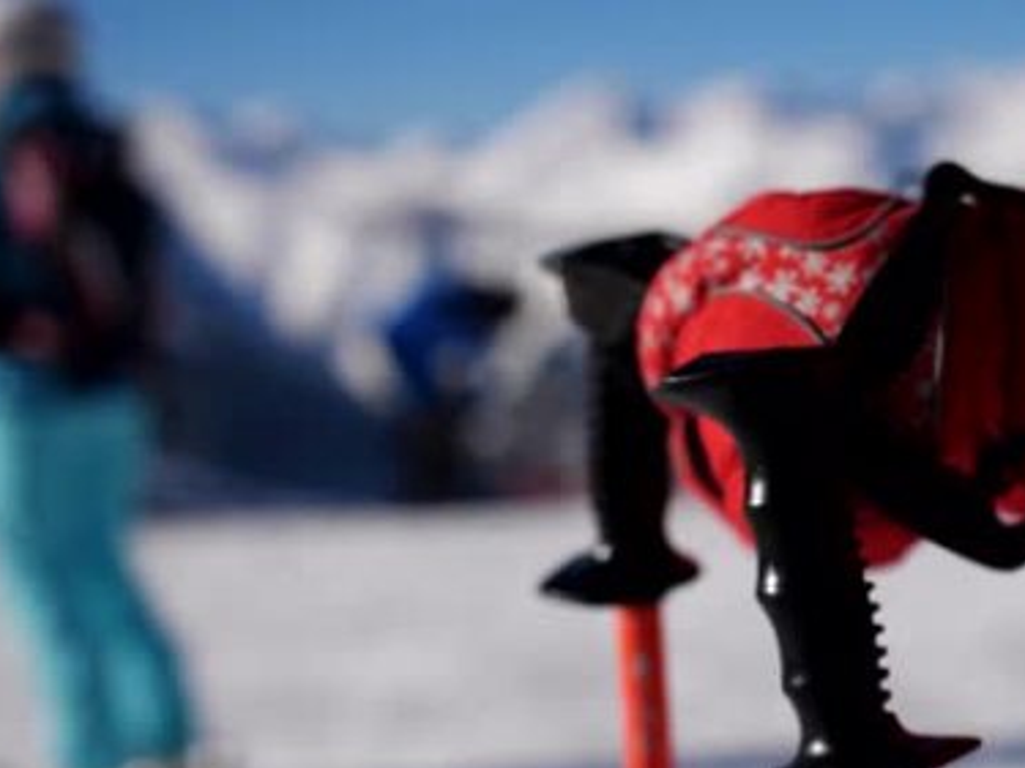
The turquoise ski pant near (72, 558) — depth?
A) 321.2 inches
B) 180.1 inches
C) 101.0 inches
B) 180.1 inches
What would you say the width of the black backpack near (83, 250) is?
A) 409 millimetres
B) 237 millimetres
B) 237 millimetres
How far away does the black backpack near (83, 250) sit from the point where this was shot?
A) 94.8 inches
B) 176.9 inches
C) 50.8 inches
B) 176.9 inches
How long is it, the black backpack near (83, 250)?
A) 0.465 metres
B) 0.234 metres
A) 0.465 metres
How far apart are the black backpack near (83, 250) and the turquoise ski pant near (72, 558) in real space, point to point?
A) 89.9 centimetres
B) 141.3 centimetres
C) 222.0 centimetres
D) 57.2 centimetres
D) 57.2 centimetres
